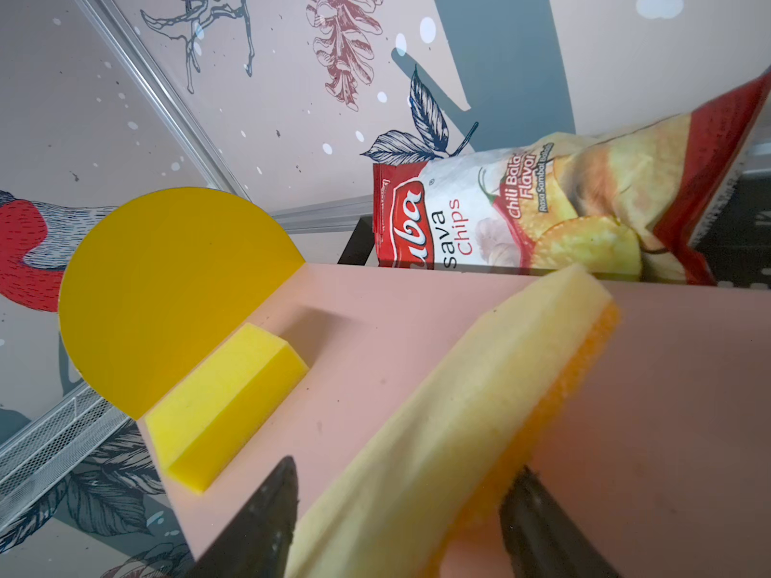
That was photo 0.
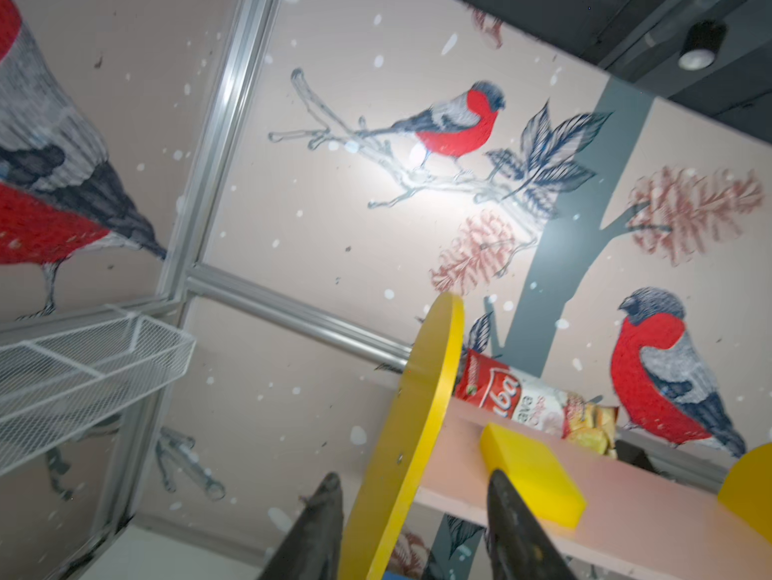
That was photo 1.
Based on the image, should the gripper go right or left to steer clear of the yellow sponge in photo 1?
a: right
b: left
b: left
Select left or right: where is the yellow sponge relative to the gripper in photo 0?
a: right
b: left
b: left
